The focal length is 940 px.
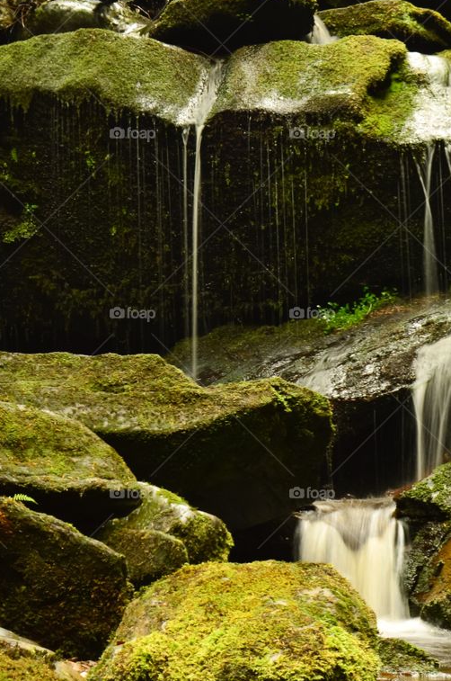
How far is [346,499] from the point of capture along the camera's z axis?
8.51 meters

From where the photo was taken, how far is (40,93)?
9973mm

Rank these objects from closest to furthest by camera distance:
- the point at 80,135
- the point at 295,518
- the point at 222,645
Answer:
the point at 222,645 < the point at 295,518 < the point at 80,135

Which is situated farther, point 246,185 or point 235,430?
point 246,185

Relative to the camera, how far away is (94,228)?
33.8 feet

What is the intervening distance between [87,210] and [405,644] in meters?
6.56

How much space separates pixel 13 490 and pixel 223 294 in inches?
235

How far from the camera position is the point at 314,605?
4084mm

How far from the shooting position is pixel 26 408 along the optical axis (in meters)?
5.41

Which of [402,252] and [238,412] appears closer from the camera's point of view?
[238,412]

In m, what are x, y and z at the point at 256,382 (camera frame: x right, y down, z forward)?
(0.22, 0.29, 6.69)

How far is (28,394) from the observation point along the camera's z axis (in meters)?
6.27

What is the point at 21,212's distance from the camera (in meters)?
10.3

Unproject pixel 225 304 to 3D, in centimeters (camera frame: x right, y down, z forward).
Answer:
(1, -41, 1057)

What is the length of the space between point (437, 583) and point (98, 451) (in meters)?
2.80

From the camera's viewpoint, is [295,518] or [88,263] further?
[88,263]

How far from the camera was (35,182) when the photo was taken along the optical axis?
1024 centimetres

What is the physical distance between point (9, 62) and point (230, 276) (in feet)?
11.2

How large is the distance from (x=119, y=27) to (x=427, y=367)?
21.8 feet

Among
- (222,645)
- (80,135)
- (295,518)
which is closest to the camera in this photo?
(222,645)

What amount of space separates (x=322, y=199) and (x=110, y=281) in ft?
8.25

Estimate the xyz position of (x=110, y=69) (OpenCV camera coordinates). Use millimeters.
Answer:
(-1247, -2913, 9990)

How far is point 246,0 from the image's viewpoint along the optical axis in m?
10.8
